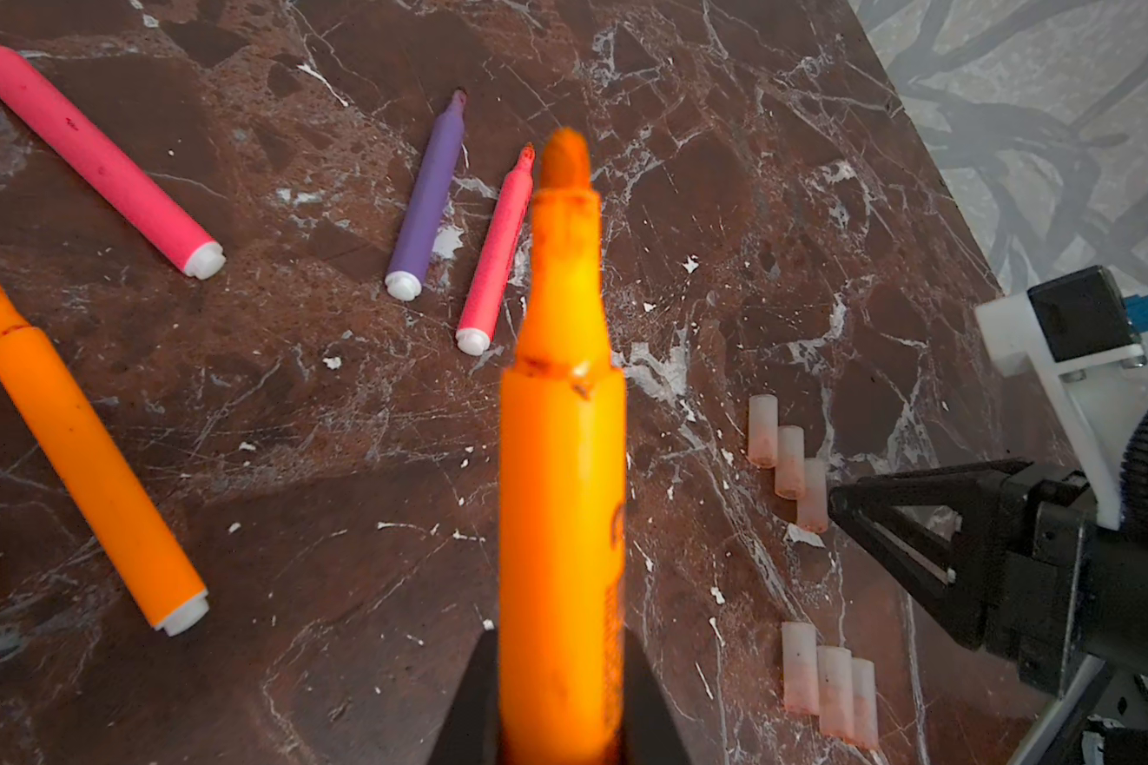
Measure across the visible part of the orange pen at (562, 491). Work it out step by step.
Real span: about 1.4 cm
Endpoints: (499, 491), (624, 492)
Apparent span = sqrt((624 - 499)^2 + (492 - 491)^2) = 125 px
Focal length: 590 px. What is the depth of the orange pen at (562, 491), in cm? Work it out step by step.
Distance = focal length * real span / apparent span = 590 * 1.4 / 125 = 6.6 cm
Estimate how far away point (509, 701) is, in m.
0.065
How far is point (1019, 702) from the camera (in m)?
0.358
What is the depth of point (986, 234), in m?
0.640
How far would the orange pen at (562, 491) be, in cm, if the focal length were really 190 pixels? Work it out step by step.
Distance = focal length * real span / apparent span = 190 * 1.4 / 125 = 2.1 cm
